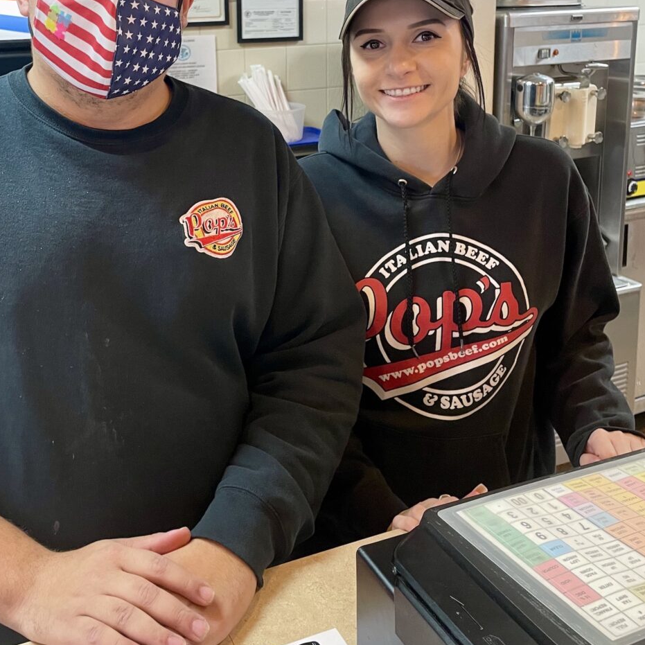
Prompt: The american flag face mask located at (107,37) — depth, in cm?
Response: Around 147.6 cm.

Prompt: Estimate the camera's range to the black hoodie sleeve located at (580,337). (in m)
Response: I'd say 1.816 m.

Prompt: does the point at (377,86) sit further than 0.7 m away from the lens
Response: yes

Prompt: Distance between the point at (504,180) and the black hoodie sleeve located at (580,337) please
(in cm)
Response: The distance is about 25.2 cm.

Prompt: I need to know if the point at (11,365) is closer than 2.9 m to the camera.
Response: yes

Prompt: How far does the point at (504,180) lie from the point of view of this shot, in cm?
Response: The depth is 179.5 cm.

